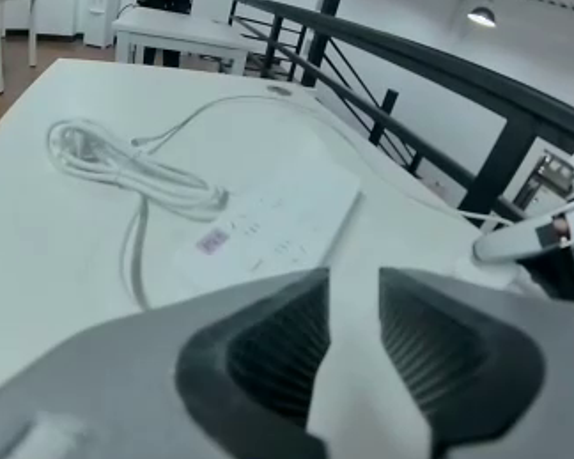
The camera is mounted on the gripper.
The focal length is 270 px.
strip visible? Yes
